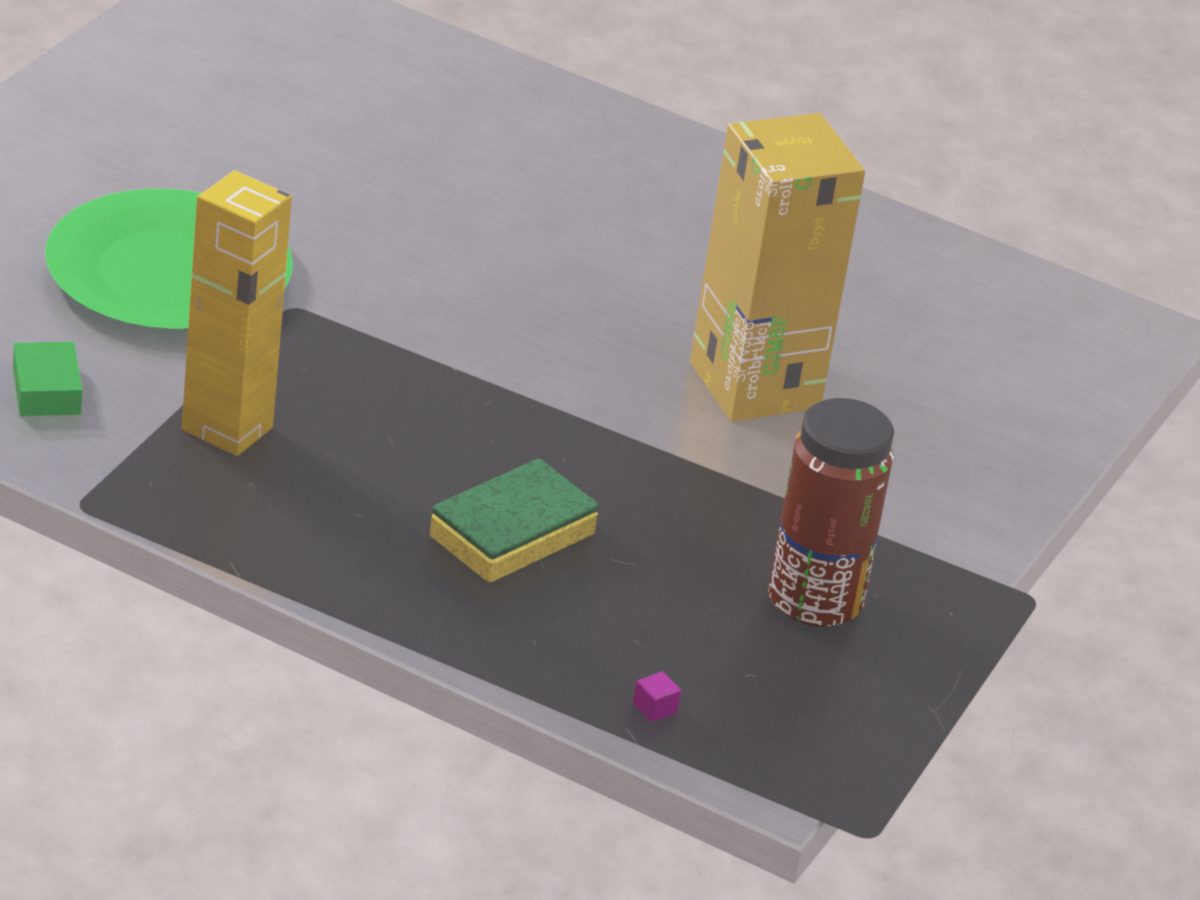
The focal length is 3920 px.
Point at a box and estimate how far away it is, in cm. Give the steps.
Location: (776, 265)
Opposite edges: (752, 418), (801, 115)
Apparent size = sqrt((801 - 752)^2 + (418 - 115)^2) = 307 px
Actual size ≈ 20.6 cm
Distance from the camera = focal length * actual size / apparent size = 3920 * 20.6 / 307 = 263.0 cm
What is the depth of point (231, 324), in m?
2.451
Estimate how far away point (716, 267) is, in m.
2.584
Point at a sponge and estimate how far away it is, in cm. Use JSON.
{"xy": [513, 520], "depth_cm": 244.6}
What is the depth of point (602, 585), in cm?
244.4
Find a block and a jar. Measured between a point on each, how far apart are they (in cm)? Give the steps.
Block: at (47, 378), depth ≈ 251.6 cm
Jar: at (832, 512), depth ≈ 237.6 cm
Offset in the image plane ≈ 50.2 cm
Depth offset = 251.6 - 237.6 = 14.0 cm
Total distance = sqrt(offset in the image plane^2 + depth offset^2) = sqrt(50.2^2 + 14.0^2) = 52.1 cm
